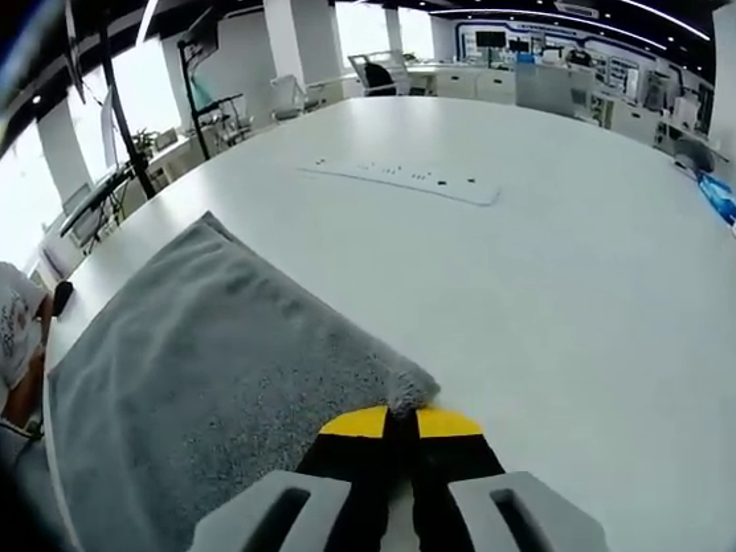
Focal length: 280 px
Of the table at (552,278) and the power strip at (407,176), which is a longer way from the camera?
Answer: The power strip.
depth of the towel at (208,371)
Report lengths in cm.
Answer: About 15.0 cm.
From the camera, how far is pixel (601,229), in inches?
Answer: About 7.6 in.
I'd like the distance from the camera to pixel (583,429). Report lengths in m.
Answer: About 0.093 m.
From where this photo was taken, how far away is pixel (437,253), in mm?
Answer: About 205 mm.
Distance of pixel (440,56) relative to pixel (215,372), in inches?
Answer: About 265.3 in.
